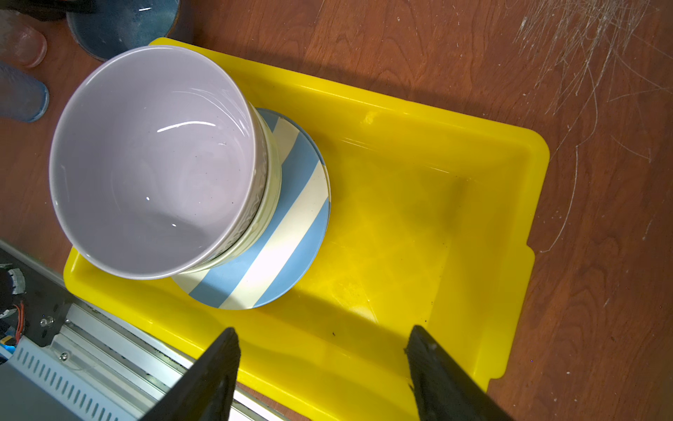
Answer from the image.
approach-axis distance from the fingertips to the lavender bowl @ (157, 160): 0.14 meters
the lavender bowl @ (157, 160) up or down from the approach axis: up
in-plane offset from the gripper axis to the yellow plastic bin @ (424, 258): 0.11 meters to the right / 0.08 meters down
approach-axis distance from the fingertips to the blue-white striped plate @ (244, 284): 0.12 meters
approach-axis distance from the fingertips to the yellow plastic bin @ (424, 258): 0.15 meters
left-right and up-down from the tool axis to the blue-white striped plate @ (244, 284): 0.08 meters to the left / 0.09 meters down
